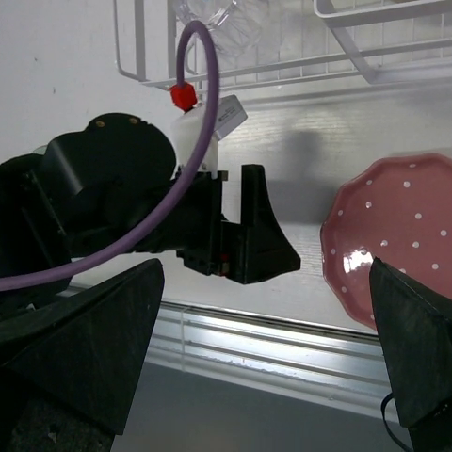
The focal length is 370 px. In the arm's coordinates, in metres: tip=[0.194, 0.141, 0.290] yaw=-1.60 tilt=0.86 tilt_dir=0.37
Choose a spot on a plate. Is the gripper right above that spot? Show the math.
Plate: at (426, 212)
Where the gripper would land: (379, 217)
Offset right in the image ≈ 0.047 m
Offset up in the image ≈ 0.006 m
Image right, in the arm's axes = (cos(yaw), sin(yaw)) = (cos(-1.60), sin(-1.60)) = (-0.029, -1.000)
Image up, in the arm's axes = (-sin(yaw), cos(yaw)) = (1.000, -0.029)
Move = offset right * image right + offset up * image up = 0.047 * (-0.029, -1.000) + 0.006 * (1.000, -0.029) = (0.005, -0.047) m
Goal = tip + move = (0.194, 0.141) + (0.005, -0.047) = (0.199, 0.094) m
Length of the move = sqrt(0.005^2 + (-0.047)^2) = 0.047 m
Lined up (within 0.02 m)? 0.047 >= 0.02, so no
